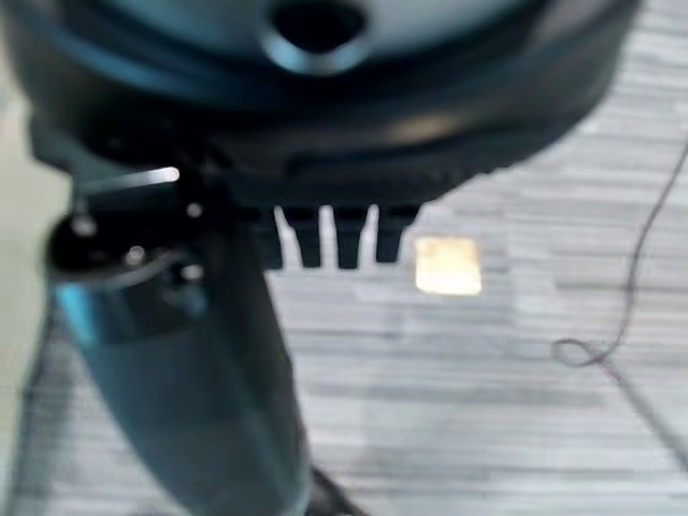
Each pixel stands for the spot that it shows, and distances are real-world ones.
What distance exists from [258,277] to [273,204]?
0.02 metres

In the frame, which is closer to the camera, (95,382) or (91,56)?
(91,56)

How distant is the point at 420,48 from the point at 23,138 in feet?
2.27

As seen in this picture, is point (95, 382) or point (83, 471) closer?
point (95, 382)

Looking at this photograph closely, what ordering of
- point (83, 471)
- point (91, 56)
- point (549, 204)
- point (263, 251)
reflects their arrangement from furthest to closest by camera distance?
point (549, 204)
point (83, 471)
point (263, 251)
point (91, 56)

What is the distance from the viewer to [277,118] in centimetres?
4.9

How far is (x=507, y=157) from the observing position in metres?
0.06

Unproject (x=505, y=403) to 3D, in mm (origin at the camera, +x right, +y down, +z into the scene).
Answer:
(311, 258, 623)

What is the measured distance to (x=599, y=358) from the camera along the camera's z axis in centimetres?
65.1

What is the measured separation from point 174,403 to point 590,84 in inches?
3.83

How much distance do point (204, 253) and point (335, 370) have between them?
23.98 inches

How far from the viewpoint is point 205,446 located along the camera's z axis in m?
0.08

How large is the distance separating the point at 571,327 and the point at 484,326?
0.18 metres

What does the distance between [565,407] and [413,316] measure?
1.087 ft

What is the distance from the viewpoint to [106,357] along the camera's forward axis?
6.2cm

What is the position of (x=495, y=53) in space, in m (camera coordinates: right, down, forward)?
(0.021, -0.030, 0.045)

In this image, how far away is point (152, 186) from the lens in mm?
57

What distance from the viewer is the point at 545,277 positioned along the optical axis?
0.70m

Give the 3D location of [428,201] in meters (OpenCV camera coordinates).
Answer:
(0.020, -0.016, 0.076)

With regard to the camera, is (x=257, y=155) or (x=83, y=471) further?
(x=83, y=471)

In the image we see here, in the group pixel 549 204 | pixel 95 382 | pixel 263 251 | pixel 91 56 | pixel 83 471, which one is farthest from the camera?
pixel 549 204

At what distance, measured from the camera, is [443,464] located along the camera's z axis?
1.933ft

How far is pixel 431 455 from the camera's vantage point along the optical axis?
0.59 metres
